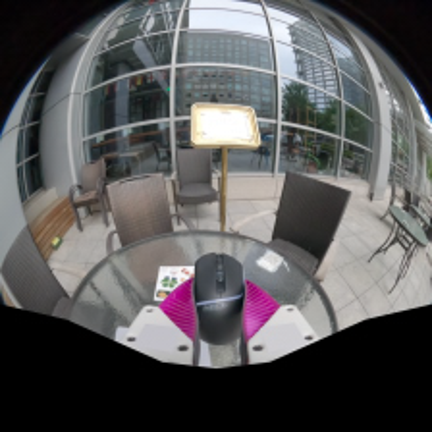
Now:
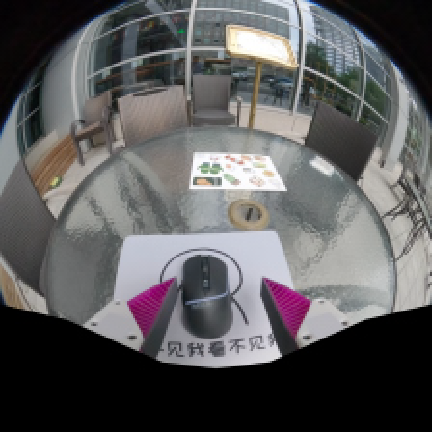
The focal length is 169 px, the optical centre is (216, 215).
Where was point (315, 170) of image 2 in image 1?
[260, 269]
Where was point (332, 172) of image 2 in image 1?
[279, 266]
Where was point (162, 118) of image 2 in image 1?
[147, 206]
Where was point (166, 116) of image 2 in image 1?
[150, 204]
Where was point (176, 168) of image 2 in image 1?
[146, 281]
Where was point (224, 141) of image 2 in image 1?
[185, 251]
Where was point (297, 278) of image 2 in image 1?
[215, 360]
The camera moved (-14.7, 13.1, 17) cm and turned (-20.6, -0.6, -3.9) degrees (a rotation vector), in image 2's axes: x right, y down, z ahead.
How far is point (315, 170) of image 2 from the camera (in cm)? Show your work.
Same point in image 1: (260, 269)
Lens distortion: too large to triangulate
Depth: about 43.7 cm
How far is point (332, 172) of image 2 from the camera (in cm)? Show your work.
Same point in image 1: (279, 266)
Lens distortion: too large to triangulate
Depth: about 44.6 cm
